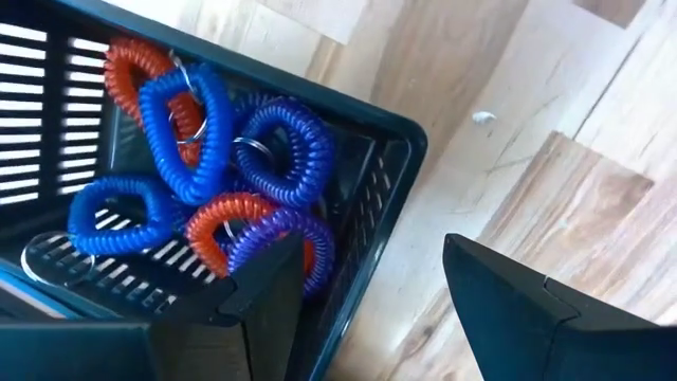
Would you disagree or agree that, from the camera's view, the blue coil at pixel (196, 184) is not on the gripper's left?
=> disagree
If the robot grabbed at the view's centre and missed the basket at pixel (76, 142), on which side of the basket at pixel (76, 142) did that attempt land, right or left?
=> right
